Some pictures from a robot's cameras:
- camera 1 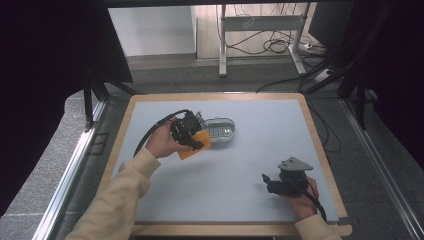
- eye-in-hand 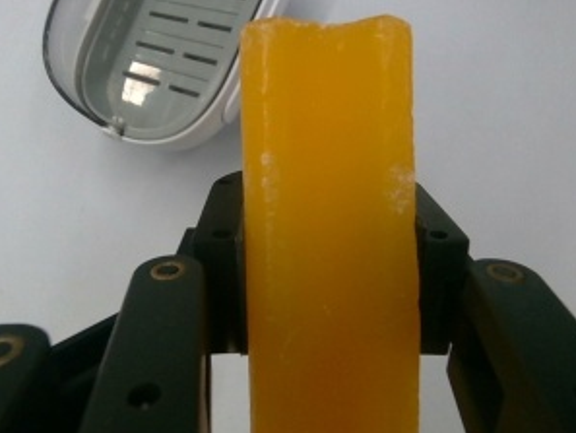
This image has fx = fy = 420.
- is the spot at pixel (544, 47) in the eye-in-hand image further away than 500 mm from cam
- no
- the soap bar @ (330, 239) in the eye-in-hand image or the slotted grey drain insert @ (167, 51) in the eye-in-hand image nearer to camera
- the soap bar
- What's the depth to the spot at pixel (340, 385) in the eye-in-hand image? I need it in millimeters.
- 78 mm
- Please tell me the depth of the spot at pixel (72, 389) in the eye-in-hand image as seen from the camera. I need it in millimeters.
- 64 mm
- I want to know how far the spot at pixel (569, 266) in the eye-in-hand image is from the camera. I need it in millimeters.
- 207 mm
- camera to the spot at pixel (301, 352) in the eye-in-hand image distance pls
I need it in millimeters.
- 78 mm
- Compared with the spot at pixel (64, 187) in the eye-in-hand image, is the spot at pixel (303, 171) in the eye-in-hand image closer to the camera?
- yes
